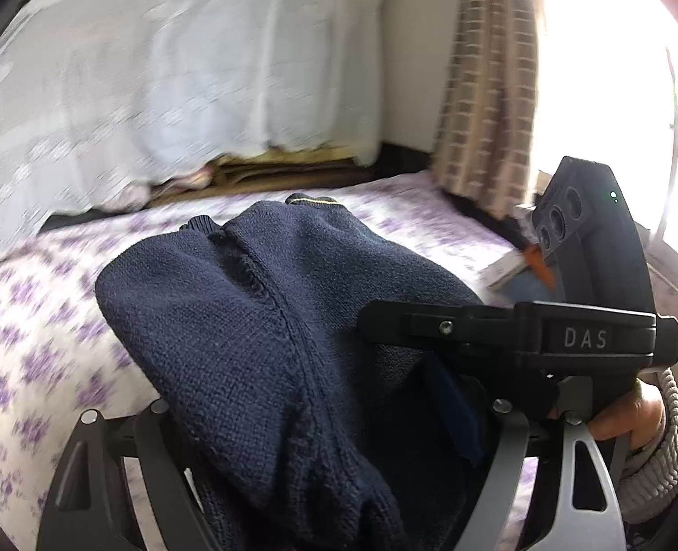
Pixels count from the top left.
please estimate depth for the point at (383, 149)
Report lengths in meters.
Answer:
0.898
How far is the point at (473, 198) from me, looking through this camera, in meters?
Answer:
0.663
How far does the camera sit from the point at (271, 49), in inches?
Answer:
18.8
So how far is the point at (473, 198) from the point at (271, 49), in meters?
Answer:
0.652
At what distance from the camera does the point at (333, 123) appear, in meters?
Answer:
0.720
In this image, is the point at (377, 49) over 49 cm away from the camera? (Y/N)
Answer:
Y
